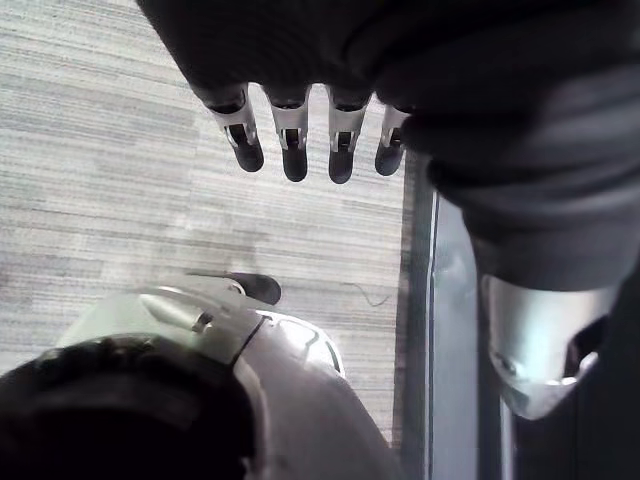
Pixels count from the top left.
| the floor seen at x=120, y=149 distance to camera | 57.7 centimetres. |
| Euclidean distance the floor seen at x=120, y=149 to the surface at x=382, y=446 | 66.7 centimetres. |
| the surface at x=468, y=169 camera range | 6.5 centimetres. |
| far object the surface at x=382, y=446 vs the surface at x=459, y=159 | The surface at x=382, y=446. |
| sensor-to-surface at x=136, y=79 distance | 59.4 centimetres. |
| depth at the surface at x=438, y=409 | 52.6 centimetres. |
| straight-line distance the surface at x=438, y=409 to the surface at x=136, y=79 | 83.3 centimetres. |
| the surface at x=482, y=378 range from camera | 55.8 centimetres. |
